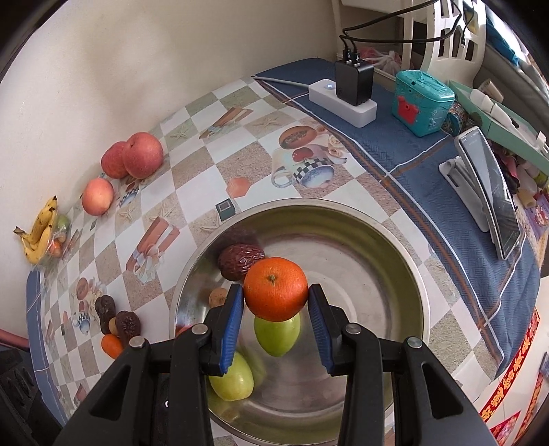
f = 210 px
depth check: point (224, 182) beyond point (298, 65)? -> no
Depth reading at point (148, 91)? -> I'd estimate 308 mm.
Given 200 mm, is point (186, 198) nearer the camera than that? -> no
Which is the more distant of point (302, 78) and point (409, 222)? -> Point (302, 78), by depth.
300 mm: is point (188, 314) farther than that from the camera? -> no
